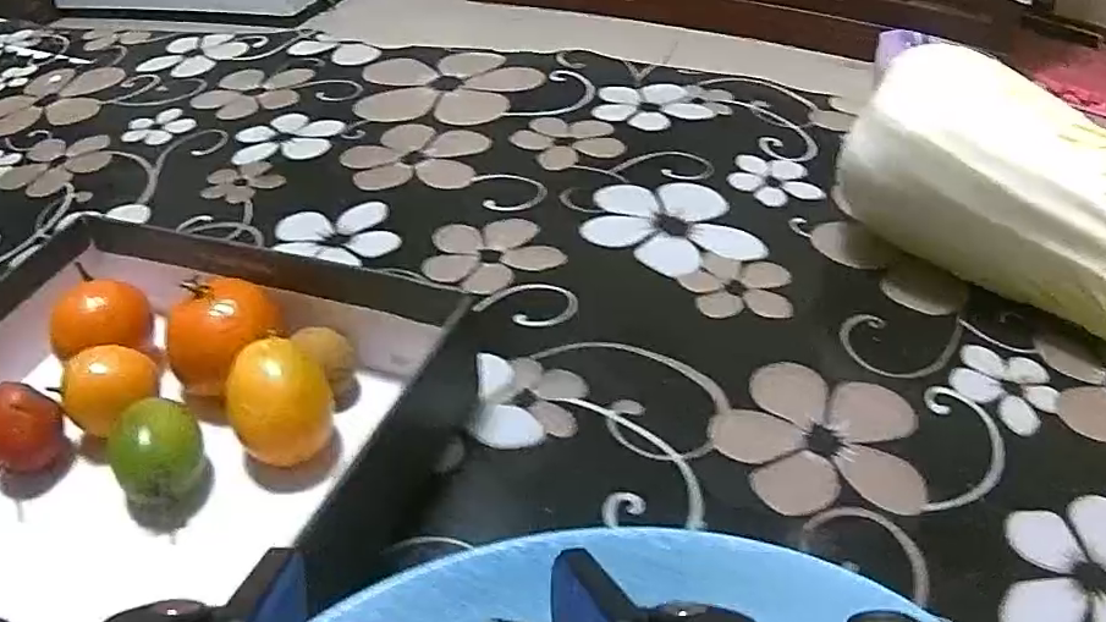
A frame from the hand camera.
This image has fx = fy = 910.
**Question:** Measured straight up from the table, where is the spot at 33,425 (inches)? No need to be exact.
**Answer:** 1 inch

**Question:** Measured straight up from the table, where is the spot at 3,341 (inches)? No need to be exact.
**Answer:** 1 inch

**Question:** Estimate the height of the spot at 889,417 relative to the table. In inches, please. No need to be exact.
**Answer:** 0 inches

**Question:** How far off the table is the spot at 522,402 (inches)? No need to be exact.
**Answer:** 0 inches

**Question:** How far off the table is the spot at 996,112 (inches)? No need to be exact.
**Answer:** 3 inches

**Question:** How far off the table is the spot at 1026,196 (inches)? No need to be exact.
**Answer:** 2 inches

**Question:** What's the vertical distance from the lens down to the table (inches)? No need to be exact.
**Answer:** 8 inches

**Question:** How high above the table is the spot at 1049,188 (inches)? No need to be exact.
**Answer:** 2 inches

